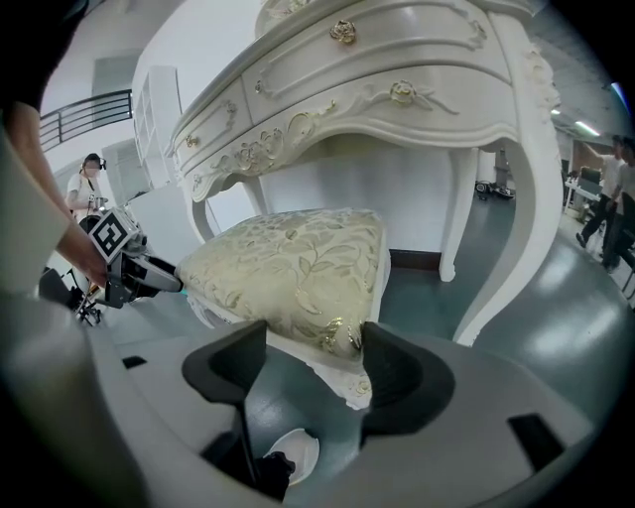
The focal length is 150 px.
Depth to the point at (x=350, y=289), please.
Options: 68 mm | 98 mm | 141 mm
98 mm
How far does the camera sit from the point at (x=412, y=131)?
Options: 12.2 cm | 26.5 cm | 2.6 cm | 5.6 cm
12.2 cm
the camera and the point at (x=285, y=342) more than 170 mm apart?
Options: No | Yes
No
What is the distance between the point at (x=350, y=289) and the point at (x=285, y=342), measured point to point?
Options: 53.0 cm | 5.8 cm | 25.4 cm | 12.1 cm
5.8 cm
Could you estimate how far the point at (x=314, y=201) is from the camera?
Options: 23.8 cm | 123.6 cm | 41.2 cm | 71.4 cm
71.4 cm
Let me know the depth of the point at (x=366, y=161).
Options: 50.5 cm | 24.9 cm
50.5 cm
